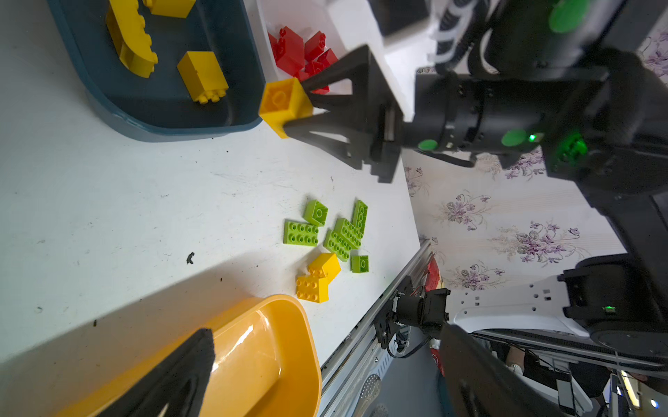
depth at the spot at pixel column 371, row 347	483 mm
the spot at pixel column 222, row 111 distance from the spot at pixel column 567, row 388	1038 mm
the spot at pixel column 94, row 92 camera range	166 mm
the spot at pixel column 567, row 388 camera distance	640 mm
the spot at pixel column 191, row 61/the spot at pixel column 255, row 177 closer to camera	The spot at pixel column 191, row 61
